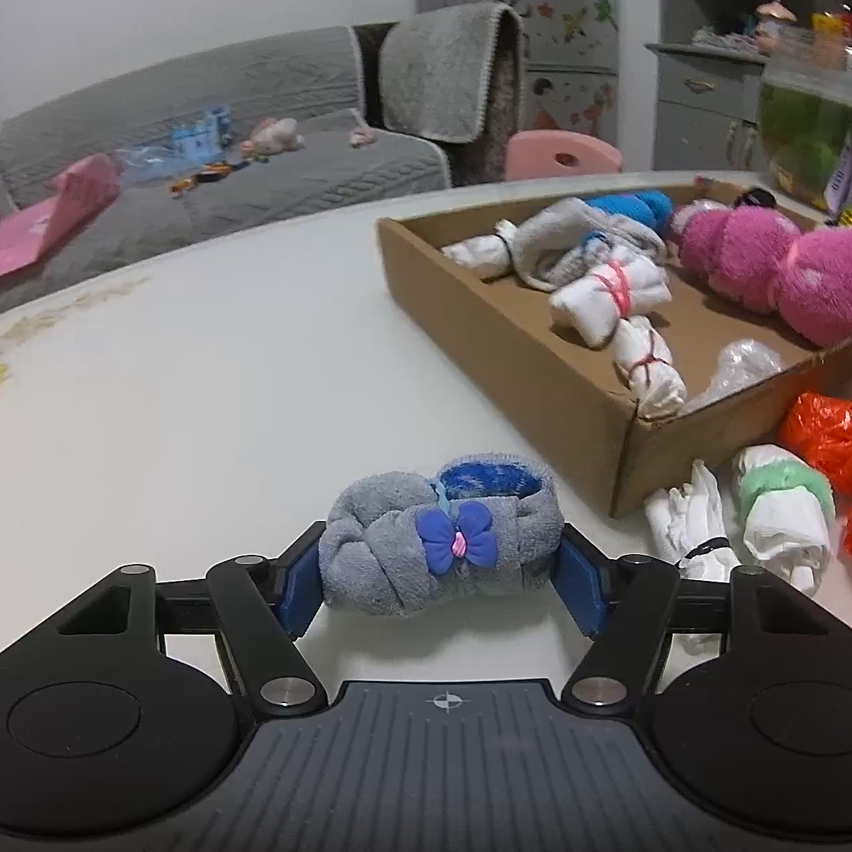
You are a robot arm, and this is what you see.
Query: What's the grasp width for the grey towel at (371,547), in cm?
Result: Roughly 3.0cm.
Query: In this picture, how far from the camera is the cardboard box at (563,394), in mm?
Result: Roughly 179mm.
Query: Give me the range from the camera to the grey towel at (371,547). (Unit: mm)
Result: Roughly 124mm.
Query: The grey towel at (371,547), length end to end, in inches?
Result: Roughly 2.4in.
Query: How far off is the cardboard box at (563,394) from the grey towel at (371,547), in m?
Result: Roughly 0.088m.
